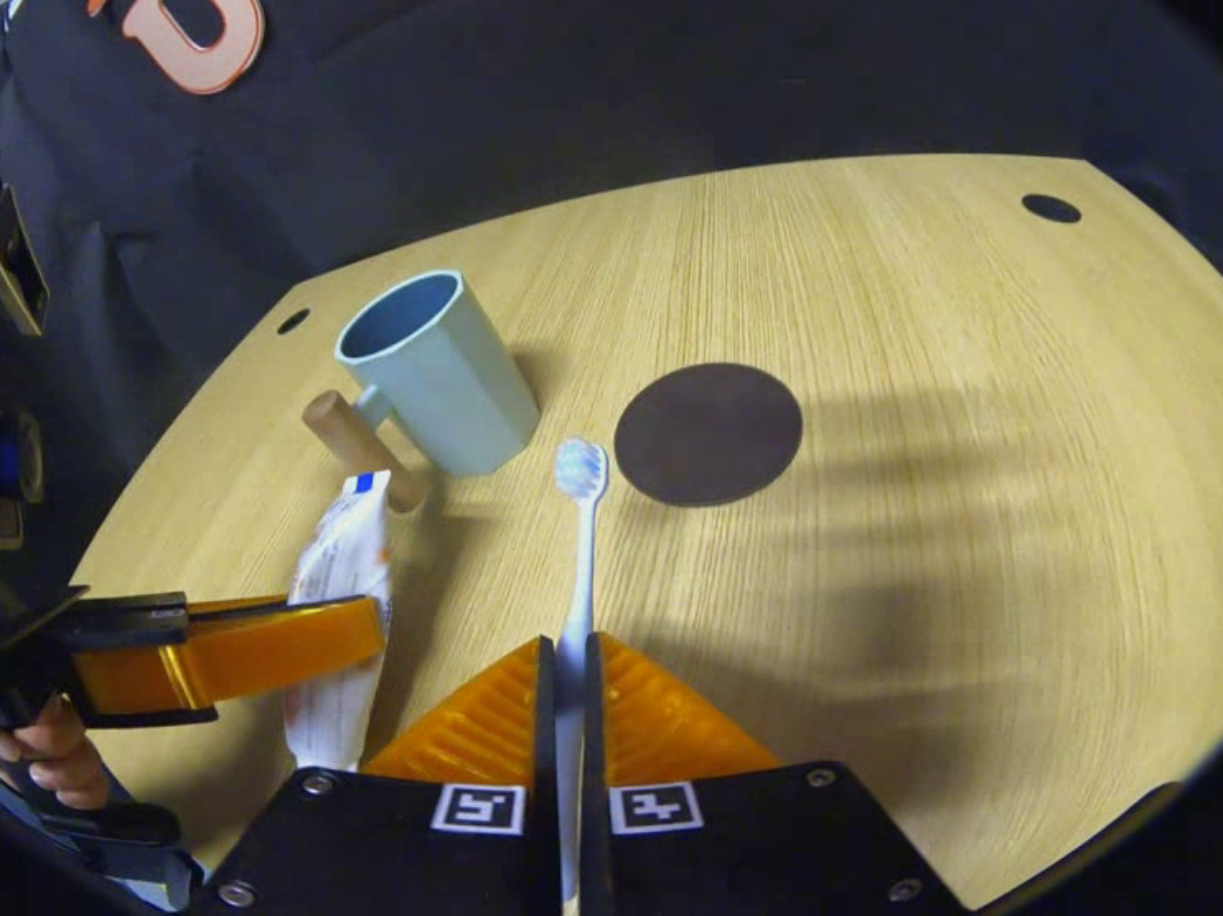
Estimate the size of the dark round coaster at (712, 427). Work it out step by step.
Actual size ~ 9.8 cm
Opposite edges: (615, 434), (800, 434)
Size in pixels = 800 - 615 = 185 px
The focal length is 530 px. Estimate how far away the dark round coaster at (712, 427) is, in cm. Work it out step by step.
Depth = focal length * actual size / size in pixels = 530 * 9.8 / 185 = 28.1 cm
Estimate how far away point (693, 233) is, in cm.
41.1
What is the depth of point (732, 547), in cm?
21.6
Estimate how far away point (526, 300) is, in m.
0.430
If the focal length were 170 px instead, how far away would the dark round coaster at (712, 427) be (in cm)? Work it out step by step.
Depth = focal length * actual size / size in pixels = 170 * 9.8 / 185 = 9.0 cm
